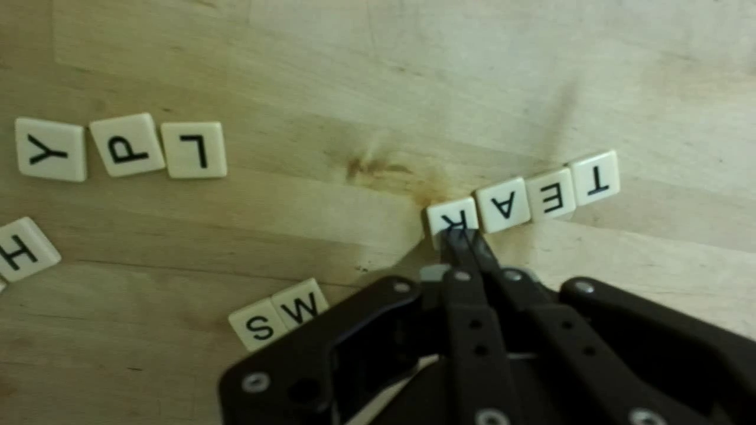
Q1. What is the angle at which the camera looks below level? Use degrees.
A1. 68 degrees

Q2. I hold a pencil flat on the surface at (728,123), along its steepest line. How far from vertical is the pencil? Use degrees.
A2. 90 degrees

